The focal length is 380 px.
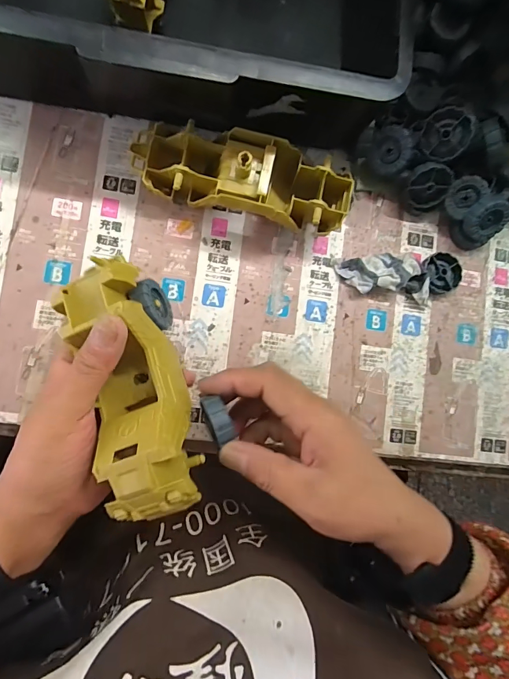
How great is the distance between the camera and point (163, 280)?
0.336 metres

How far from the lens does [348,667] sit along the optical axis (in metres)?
0.194

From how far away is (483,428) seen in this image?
37.4 centimetres

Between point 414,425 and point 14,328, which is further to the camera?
point 414,425

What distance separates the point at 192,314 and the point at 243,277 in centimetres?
5.7

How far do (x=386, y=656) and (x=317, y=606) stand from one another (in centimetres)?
4.1

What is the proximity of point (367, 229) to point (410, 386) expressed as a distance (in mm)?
156

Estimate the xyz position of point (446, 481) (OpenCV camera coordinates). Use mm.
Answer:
(522, 385, 1042)

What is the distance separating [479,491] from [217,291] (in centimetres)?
101.5

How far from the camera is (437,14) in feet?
1.117

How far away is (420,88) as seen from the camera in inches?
14.12

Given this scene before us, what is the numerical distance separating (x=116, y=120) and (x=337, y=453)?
327 millimetres

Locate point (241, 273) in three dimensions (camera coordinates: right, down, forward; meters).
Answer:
(-0.012, -0.060, 0.347)

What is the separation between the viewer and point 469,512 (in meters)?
1.026

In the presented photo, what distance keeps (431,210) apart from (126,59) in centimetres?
28.5

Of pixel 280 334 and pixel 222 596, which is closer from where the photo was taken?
pixel 222 596

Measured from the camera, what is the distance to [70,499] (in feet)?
0.770

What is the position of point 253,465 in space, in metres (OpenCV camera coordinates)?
(-0.001, 0.079, 0.241)

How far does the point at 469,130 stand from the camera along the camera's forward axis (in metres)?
0.317

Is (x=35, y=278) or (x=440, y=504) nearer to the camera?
(x=35, y=278)

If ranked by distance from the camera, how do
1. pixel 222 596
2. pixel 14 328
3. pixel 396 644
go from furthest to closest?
1. pixel 14 328
2. pixel 222 596
3. pixel 396 644

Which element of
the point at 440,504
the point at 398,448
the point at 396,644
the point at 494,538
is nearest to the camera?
the point at 396,644

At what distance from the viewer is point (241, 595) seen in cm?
24.3
